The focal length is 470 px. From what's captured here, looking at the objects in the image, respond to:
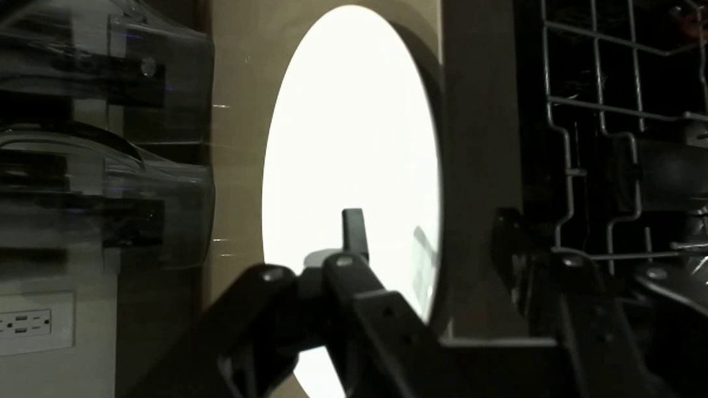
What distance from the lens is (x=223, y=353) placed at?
0.301ft

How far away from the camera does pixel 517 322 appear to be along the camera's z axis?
0.194m

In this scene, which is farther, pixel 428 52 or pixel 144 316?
pixel 144 316

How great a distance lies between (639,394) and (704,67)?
1.388 ft

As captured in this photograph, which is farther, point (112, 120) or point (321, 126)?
point (112, 120)

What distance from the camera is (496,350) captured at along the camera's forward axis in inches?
3.80

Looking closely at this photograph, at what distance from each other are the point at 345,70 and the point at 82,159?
0.408m

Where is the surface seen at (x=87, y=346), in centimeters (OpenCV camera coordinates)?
(-38.3, 21.2, 67.6)

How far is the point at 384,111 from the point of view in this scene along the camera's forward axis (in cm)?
22.4

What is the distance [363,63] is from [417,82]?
59mm

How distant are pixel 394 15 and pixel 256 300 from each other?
0.512 ft

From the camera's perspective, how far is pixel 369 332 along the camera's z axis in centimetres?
9.1

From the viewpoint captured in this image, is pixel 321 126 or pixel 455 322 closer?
pixel 455 322

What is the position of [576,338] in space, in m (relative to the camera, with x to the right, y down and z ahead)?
(0.042, 0.027, 0.091)

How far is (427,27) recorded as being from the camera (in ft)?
0.628

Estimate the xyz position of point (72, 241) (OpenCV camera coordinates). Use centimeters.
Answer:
(-33.1, 5.0, 55.1)

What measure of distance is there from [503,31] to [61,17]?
1.786 ft

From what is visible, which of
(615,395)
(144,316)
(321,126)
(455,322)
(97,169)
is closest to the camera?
(615,395)

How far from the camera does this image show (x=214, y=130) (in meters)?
0.601

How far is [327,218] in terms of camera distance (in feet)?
0.930

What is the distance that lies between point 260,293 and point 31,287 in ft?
2.271

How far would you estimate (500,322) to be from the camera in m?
0.191

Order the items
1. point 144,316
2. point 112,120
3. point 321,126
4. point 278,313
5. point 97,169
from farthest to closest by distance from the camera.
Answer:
point 144,316 > point 112,120 > point 97,169 > point 321,126 > point 278,313
